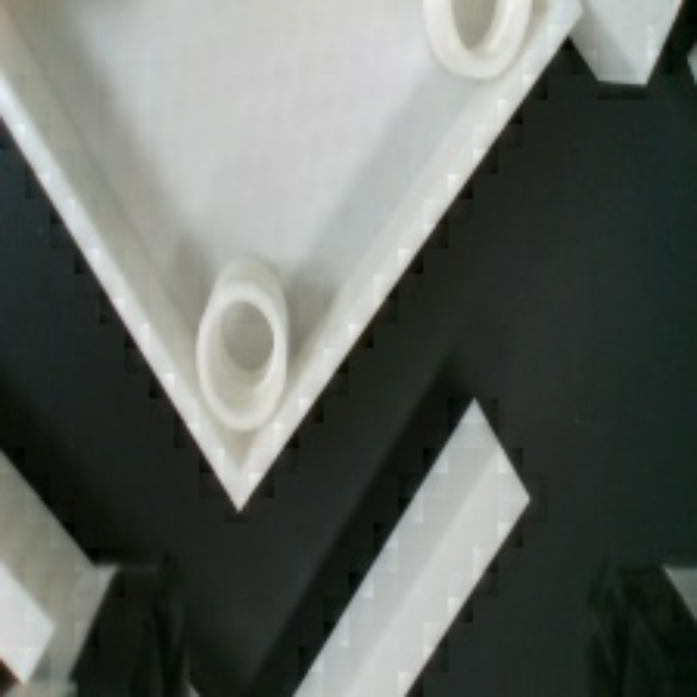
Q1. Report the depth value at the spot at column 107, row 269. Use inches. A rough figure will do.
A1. 7 inches

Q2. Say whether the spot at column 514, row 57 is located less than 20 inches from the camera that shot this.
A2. yes

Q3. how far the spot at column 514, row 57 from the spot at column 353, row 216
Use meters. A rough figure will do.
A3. 0.07 meters

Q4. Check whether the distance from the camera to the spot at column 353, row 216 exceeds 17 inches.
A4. no

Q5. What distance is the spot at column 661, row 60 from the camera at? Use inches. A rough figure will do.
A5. 8 inches

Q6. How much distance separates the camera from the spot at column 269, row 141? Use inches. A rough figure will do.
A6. 8 inches

